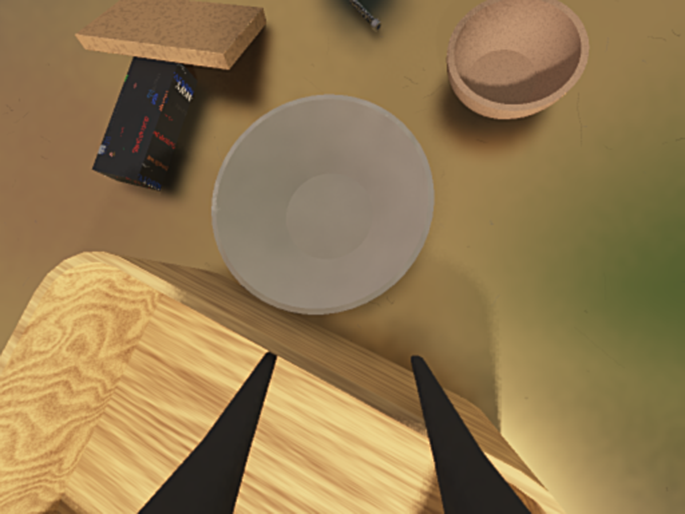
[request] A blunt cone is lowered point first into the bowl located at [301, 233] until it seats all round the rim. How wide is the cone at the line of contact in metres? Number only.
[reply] 0.134
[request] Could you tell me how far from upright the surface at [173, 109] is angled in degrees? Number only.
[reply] 0
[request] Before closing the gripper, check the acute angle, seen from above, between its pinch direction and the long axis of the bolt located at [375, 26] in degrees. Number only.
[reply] 51
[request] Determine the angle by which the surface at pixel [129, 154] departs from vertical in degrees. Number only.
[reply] 90
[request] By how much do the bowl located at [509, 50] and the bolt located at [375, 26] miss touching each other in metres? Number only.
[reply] 0.064
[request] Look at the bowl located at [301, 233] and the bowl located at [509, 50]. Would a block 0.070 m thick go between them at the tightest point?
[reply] No.
